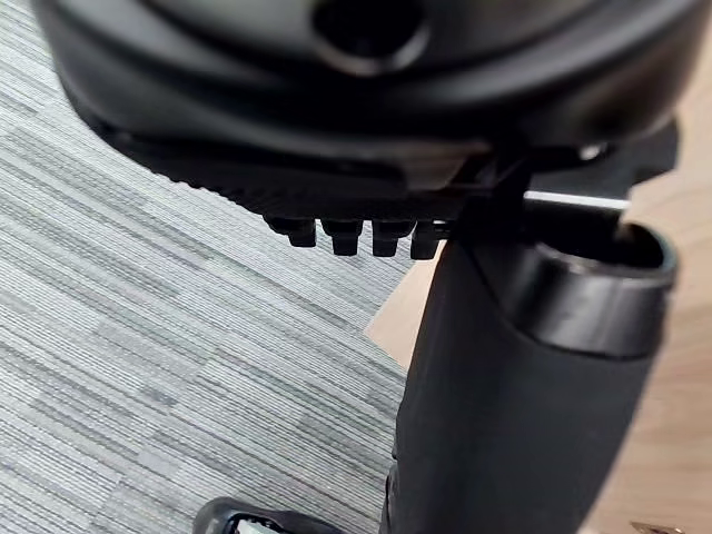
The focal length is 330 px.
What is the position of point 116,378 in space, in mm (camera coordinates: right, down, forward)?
(-332, 124, 434)

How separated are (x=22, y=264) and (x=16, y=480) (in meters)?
0.277

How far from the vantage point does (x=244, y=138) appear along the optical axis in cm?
5.0

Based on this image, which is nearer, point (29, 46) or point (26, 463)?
point (26, 463)

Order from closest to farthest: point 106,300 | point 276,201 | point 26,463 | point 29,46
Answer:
point 276,201 < point 26,463 < point 106,300 < point 29,46

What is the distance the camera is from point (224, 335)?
1.613 feet

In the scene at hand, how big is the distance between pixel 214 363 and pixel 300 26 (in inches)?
19.86

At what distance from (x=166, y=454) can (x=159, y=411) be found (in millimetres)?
55

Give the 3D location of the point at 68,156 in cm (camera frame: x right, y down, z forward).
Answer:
(-48.3, -20.6, 52.6)

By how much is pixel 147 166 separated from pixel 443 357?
0.201 feet

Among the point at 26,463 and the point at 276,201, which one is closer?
the point at 276,201

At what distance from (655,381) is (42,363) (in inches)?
25.37

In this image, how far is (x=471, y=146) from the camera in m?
0.049

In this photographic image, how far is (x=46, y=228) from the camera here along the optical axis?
0.478 meters

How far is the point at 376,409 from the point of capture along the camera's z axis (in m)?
0.511

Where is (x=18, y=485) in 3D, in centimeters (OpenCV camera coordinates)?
(-40.4, 23.2, 36.6)

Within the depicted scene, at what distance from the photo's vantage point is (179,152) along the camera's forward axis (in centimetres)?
5.2

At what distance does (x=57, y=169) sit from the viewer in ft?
1.683

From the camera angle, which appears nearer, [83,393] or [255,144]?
[255,144]

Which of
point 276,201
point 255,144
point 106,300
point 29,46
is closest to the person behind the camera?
point 255,144

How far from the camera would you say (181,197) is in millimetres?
557

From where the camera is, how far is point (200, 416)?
44.5 centimetres

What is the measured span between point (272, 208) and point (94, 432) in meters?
0.500
